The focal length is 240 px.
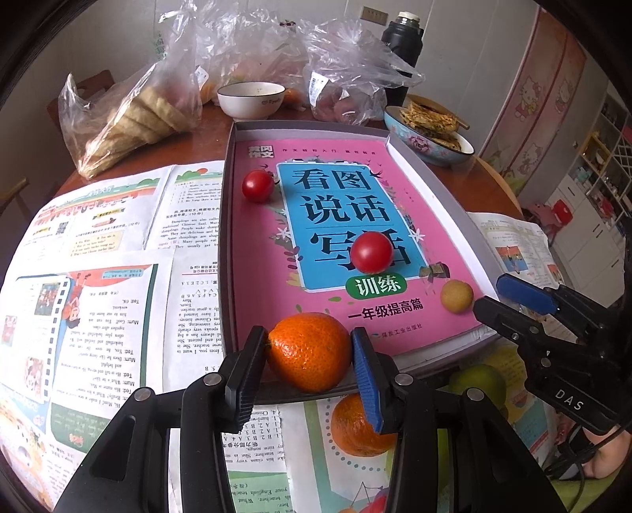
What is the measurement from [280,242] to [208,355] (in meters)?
0.100

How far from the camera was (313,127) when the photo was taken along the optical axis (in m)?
0.286

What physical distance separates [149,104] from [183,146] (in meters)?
0.094

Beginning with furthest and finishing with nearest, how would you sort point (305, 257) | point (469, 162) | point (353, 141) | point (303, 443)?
1. point (469, 162)
2. point (353, 141)
3. point (305, 257)
4. point (303, 443)

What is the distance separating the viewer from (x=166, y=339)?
0.461 feet

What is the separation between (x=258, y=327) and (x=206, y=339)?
0.062 m

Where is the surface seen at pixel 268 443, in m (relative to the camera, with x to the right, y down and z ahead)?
(-0.025, 0.102, 0.115)

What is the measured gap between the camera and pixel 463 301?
0.155m

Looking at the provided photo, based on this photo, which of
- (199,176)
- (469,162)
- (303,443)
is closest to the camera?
(303,443)

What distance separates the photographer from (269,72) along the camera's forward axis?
346 mm

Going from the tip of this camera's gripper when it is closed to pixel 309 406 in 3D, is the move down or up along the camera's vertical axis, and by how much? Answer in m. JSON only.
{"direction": "down", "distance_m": 0.049}

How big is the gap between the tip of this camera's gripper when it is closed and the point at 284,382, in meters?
0.036

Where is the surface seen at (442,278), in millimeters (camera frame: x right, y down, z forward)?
(115, 8, 192)

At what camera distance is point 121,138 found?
0.750ft

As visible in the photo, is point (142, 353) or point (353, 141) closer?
point (142, 353)

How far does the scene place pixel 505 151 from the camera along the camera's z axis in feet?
3.902

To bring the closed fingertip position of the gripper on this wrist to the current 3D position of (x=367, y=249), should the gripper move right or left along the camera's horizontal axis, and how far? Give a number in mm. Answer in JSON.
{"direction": "right", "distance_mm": 40}

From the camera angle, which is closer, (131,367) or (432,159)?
(131,367)

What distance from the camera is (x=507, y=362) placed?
162mm

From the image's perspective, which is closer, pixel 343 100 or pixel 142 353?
pixel 142 353

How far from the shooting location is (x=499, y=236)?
0.270 meters

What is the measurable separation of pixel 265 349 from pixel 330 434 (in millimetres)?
74

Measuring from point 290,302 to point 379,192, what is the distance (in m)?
0.164

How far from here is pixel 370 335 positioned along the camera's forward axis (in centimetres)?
15.4

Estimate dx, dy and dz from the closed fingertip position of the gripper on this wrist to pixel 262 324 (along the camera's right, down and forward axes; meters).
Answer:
(-0.030, 0.000, 0.017)

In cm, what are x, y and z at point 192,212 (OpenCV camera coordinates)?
(-11.4, -5.6, 21.0)

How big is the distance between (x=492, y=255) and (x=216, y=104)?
0.510 meters
